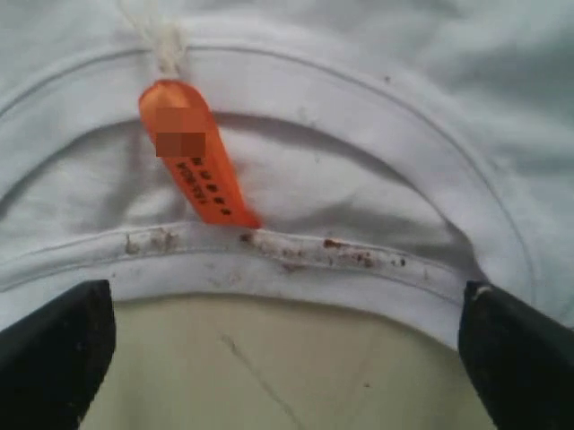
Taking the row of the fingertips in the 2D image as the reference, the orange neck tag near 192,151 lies above it.
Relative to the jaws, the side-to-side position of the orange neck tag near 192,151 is 29 mm left.
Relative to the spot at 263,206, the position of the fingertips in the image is lower.
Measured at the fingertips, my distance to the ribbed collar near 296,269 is 35 mm.
